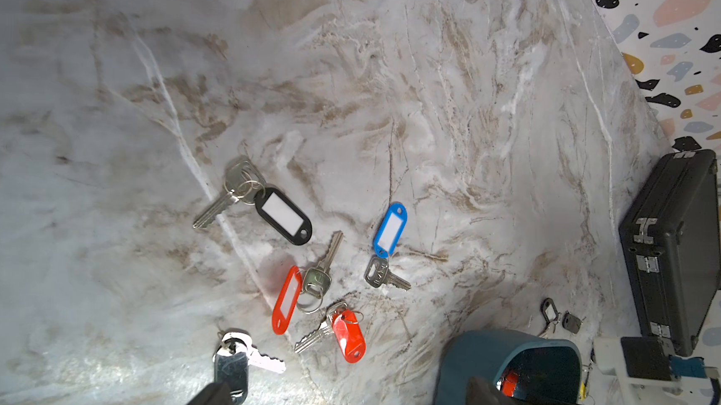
**Question:** Along the horizontal axis, does the gripper sit right of the silver key at pixel (377, 273)?
1) Yes
2) No
**Answer:** 2

**Question:** Hey, how would you shift the black tag at pixel (277, 208) so it ends up where the blue tag at pixel (394, 220) is? Use the camera's left/right, up/down and forward/back.
1) 3.6in right, 0.2in down, 2.0in forward
2) 3.6in left, 0.2in down, 2.0in forward
**Answer:** 1

**Question:** Which is it in the photo: is the black tag at pixel (277, 208) up or down from the silver key at pixel (377, 273)?
1) up
2) down
**Answer:** 1

